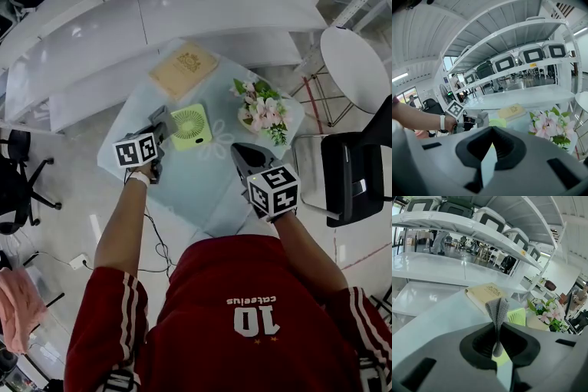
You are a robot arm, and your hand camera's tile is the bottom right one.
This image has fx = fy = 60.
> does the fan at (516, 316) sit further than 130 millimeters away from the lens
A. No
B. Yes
B. Yes
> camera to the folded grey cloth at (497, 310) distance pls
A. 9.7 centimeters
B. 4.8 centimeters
A. 9.7 centimeters
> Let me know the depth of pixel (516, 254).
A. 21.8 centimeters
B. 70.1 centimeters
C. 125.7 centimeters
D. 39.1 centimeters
B. 70.1 centimeters
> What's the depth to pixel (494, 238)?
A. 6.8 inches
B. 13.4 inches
B. 13.4 inches
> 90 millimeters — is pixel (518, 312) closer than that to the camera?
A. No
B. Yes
A. No
